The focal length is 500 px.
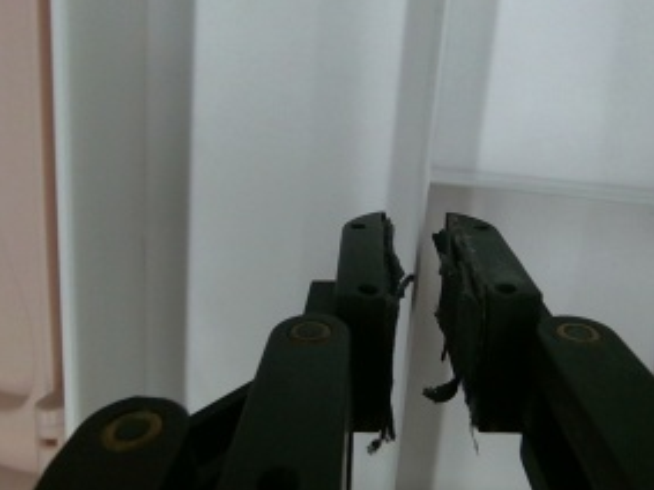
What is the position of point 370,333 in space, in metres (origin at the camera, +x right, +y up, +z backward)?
(0.007, -0.014, -0.078)

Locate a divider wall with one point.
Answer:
(417, 128)

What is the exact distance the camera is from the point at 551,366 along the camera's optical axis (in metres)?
0.06

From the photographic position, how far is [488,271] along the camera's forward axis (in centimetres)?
8.0

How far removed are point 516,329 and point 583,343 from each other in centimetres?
1.0

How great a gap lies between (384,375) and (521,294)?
0.080ft

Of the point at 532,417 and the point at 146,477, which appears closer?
the point at 146,477

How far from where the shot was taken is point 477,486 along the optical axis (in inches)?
6.41

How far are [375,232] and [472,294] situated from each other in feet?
0.08

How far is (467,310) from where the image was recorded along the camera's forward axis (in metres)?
0.08

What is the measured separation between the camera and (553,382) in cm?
6.3

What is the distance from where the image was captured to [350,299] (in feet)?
0.25

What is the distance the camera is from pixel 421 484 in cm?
16.6

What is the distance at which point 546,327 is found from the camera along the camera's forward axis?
0.07 m

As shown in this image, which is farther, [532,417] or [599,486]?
[532,417]

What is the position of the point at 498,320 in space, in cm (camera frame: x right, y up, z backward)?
(2.6, -1.1, -7.4)
